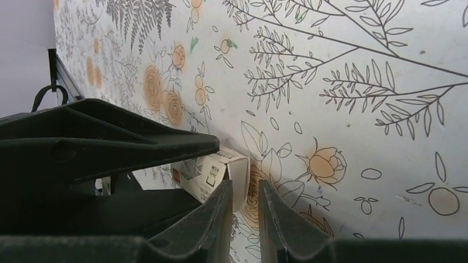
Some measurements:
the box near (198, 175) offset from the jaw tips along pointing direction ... 1.5 cm
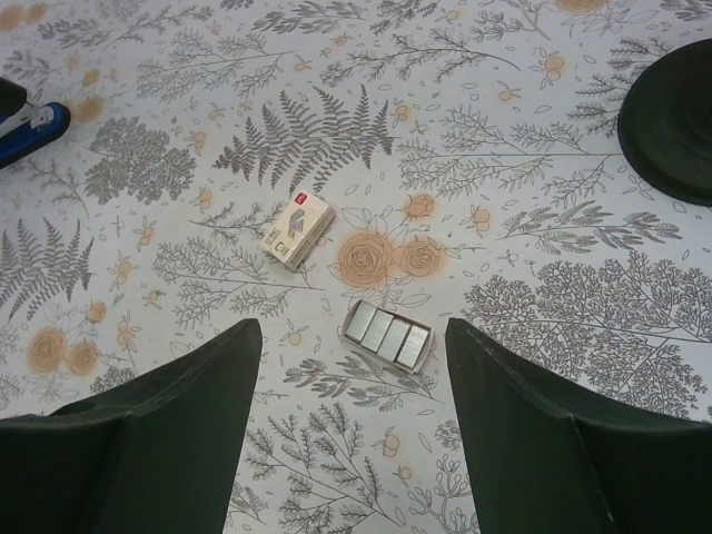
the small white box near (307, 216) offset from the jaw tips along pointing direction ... 15.5 cm
